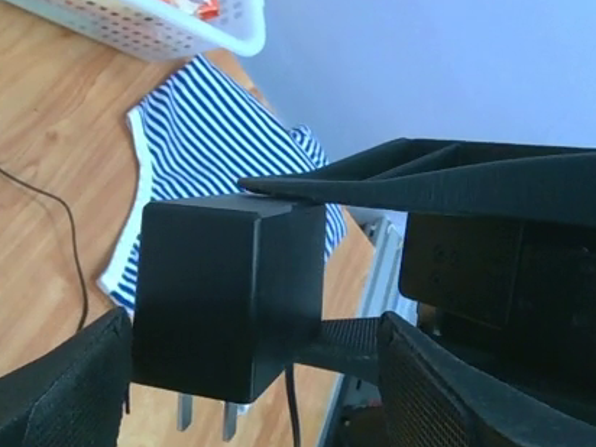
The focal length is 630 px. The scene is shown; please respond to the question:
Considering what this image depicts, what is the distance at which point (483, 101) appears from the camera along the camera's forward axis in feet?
2.32

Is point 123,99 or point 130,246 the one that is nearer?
point 130,246

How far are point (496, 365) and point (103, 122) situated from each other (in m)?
0.40

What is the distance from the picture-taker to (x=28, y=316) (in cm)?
40.2

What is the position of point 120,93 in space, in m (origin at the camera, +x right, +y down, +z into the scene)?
(-0.153, -0.112, 0.528)

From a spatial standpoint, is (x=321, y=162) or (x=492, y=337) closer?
(x=492, y=337)

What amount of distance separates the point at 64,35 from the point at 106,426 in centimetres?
46.0

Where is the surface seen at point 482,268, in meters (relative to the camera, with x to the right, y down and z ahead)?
(0.061, 0.015, 0.213)

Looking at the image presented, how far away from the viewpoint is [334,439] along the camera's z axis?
1.997 ft

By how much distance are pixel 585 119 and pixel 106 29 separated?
0.51m

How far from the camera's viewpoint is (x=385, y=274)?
0.80 meters

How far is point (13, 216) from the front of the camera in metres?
0.41

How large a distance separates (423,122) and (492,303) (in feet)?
1.83

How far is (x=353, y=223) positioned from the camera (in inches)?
30.50

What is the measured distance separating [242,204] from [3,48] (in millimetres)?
378

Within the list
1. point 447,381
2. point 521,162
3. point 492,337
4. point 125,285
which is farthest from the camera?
point 125,285

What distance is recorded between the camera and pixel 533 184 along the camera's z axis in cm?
17.7

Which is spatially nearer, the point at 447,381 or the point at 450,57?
the point at 447,381

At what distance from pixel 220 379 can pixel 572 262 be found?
0.375ft

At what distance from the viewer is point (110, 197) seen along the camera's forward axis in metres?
0.49

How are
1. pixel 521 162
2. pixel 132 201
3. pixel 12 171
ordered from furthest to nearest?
pixel 132 201 → pixel 12 171 → pixel 521 162

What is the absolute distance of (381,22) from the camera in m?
0.68

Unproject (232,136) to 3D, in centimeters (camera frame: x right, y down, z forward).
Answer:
(-6.5, -8.3, 60.1)
